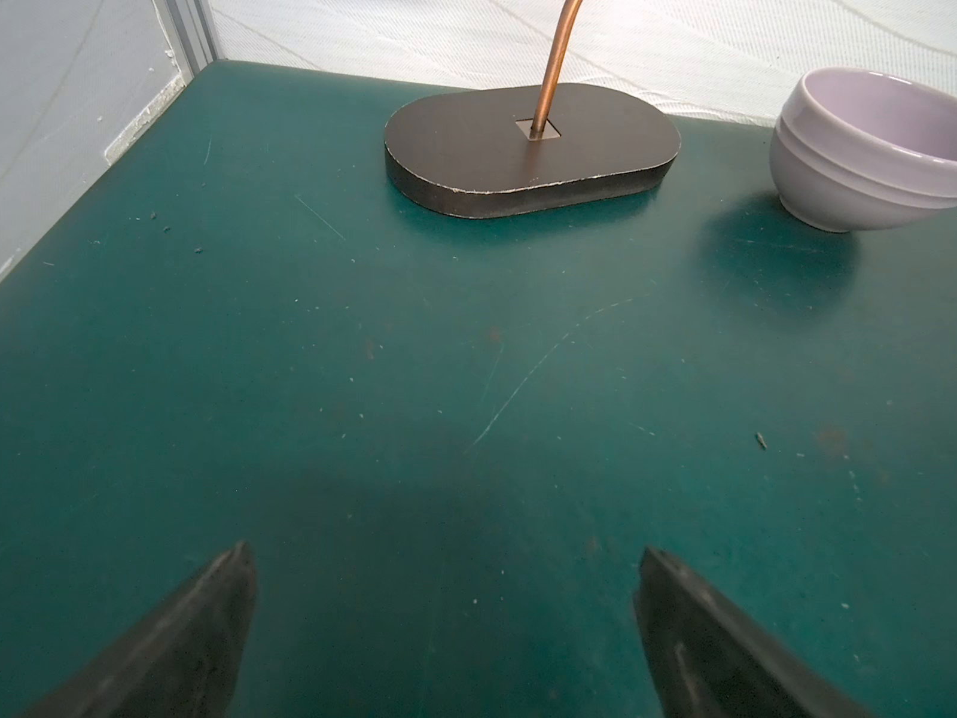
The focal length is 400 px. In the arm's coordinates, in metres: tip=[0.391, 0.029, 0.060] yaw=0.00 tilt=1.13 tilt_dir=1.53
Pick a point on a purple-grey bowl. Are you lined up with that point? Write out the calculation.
Purple-grey bowl: pixel (884, 151)
Going straight down, the gripper lands at: (435, 605)
Offset right in the image: about 0.232 m
Offset up in the image: about 0.185 m
Image right, in the arm's axes = (cos(yaw), sin(yaw)) = (cos(0.00), sin(0.00)) = (1.000, 0.000)
Image up, in the arm's axes = (-sin(yaw), cos(yaw)) = (0.000, 1.000)
Move = offset right * image right + offset up * image up = 0.232 * (1.000, 0.000) + 0.185 * (0.000, 1.000) = (0.232, 0.185) m
New position = tip + move = (0.391, 0.029) + (0.232, 0.185) = (0.623, 0.214) m
Length of the move = sqrt(0.232^2 + 0.185^2) = 0.297 m
Lined up (within 0.02 m)? 0.297 >= 0.02, so no
